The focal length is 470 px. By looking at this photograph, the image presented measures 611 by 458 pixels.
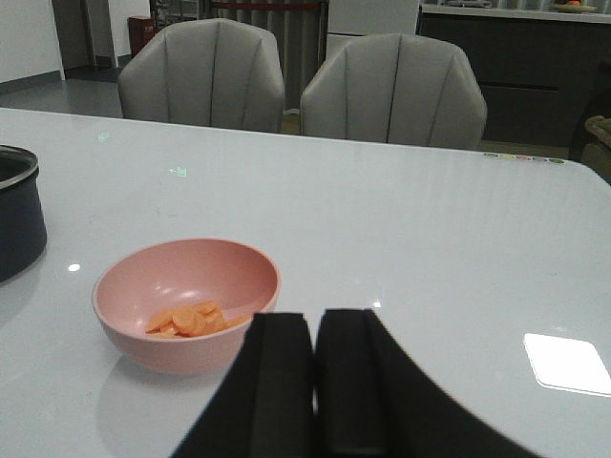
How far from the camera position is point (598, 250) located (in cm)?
54.7

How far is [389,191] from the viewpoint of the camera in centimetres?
68.3

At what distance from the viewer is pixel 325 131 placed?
4.121 feet

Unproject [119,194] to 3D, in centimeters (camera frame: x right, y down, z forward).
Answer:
(-24.4, -3.2, 63.0)

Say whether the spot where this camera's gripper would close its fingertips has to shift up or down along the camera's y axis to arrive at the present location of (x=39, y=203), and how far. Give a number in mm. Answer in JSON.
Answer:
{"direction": "up", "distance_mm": 46}

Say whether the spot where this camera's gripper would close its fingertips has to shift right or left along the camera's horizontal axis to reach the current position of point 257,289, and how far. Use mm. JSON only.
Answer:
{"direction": "left", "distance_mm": 41}

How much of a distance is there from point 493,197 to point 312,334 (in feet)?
1.36

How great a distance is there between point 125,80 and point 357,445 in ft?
4.55

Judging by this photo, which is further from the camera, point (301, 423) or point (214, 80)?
point (214, 80)

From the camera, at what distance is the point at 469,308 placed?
43.5 cm

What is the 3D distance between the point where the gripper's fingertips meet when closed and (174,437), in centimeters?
22.6

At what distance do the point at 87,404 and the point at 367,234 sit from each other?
342mm

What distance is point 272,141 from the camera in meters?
0.88

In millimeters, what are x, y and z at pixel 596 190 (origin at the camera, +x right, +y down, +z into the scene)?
(446, -42, 721)

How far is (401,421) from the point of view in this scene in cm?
7.3

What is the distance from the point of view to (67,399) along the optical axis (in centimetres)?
32.2

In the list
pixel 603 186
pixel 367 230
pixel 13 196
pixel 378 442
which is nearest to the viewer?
pixel 378 442

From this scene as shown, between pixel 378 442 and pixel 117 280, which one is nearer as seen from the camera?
pixel 378 442

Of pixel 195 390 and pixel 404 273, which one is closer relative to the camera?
pixel 195 390

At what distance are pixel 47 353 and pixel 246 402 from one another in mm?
343

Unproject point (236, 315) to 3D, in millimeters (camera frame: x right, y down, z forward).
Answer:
(-55, 82, 393)

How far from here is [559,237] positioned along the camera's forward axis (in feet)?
1.88

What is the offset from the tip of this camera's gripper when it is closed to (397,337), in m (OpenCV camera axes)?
(0.076, 0.068, 0.276)

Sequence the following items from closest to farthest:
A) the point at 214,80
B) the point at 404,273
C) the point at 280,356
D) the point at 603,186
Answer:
the point at 280,356 → the point at 404,273 → the point at 603,186 → the point at 214,80

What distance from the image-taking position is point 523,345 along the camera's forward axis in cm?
39.2

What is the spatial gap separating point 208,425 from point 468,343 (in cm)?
35.8

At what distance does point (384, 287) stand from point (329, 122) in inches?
34.00
